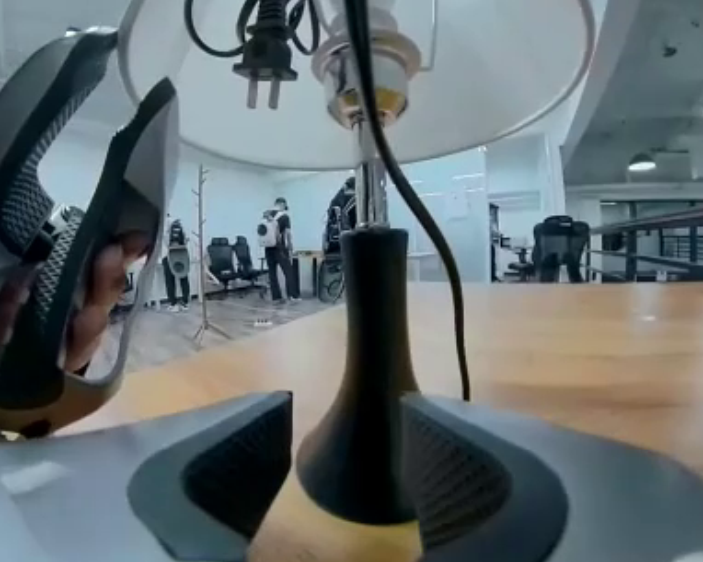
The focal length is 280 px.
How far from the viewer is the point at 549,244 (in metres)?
2.024

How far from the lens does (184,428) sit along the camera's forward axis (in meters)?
0.067

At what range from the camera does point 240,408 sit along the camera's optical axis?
84 mm

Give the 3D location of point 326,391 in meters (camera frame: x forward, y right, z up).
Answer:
(0.268, -0.024, -0.110)

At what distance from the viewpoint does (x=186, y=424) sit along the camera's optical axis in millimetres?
69

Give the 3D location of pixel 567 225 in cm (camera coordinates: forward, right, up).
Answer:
(192.7, 178.0, 41.8)

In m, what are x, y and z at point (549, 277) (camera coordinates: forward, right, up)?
(2.121, 1.705, 0.002)

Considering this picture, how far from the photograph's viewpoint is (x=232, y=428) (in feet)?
0.232

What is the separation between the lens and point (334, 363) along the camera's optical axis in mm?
331

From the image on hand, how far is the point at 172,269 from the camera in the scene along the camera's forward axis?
3.207 meters

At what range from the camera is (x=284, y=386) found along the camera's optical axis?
277 millimetres

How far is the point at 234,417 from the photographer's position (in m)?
0.077
